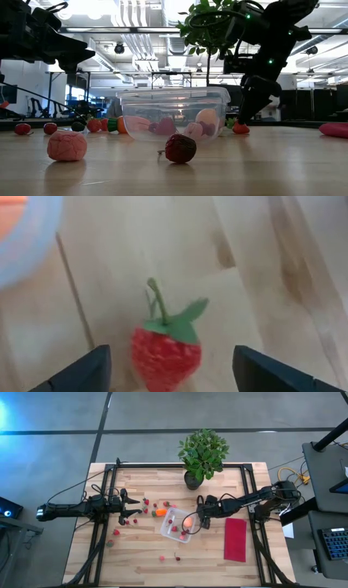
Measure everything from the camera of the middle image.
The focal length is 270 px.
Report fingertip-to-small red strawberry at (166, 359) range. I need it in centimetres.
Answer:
0.6 centimetres
